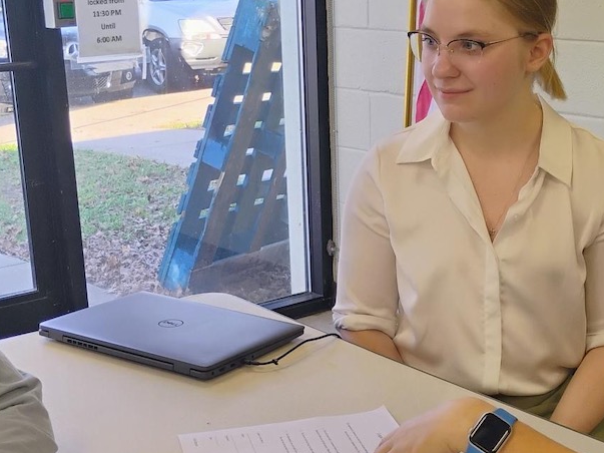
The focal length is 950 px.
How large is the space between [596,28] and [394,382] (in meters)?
1.34

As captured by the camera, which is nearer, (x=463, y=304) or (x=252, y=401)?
(x=252, y=401)

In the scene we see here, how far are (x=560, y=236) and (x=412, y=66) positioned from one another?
1.12m

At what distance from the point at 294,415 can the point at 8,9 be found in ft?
5.24

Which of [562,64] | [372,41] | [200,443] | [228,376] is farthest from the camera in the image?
[372,41]

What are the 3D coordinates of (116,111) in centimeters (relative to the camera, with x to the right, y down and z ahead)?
(-55, -34, 280)

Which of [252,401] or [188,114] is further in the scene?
[188,114]

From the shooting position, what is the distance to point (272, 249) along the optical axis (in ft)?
10.8

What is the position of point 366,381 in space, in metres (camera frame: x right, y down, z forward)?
(0.10, 0.23, 1.41)

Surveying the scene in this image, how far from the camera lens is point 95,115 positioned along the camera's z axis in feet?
9.02

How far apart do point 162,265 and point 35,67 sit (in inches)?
34.5

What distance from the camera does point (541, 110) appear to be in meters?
1.69

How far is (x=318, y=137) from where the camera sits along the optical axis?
10.2 feet

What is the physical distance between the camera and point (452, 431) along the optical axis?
1098mm

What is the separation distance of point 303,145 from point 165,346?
1784 mm

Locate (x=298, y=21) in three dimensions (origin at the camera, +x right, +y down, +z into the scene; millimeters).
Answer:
(-10, -667, 3075)

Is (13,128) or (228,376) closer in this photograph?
(228,376)

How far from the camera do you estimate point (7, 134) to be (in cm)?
257

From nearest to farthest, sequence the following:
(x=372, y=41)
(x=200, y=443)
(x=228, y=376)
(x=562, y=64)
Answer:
(x=200, y=443) → (x=228, y=376) → (x=562, y=64) → (x=372, y=41)

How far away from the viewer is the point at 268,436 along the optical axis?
1.24 m

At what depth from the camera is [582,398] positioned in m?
1.57

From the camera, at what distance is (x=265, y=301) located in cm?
325

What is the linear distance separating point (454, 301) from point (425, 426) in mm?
570
